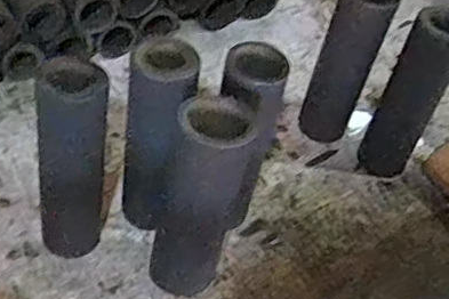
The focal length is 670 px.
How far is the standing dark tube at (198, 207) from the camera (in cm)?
52.5
